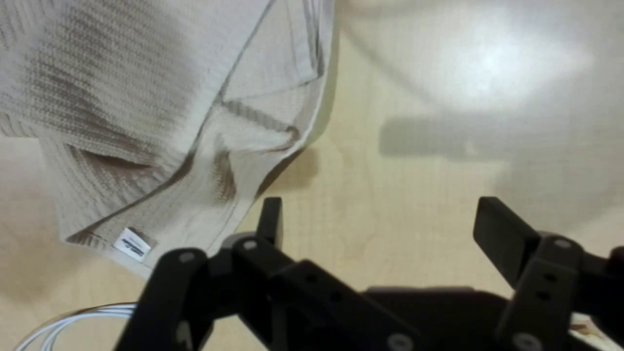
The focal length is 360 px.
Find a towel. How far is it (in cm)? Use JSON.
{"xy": [146, 73], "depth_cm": 23.6}
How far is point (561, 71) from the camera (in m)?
0.257
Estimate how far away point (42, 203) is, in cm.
27.2
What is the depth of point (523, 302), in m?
0.082
